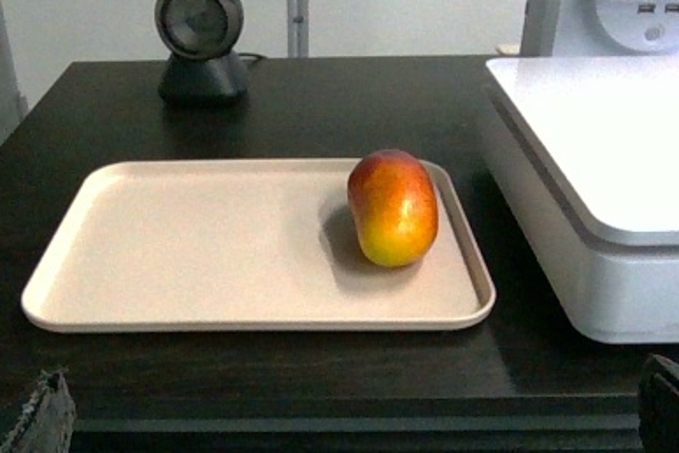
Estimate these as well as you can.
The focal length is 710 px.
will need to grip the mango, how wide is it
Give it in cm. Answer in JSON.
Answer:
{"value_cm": 5.8}
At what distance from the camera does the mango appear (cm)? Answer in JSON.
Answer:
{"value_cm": 46.3}
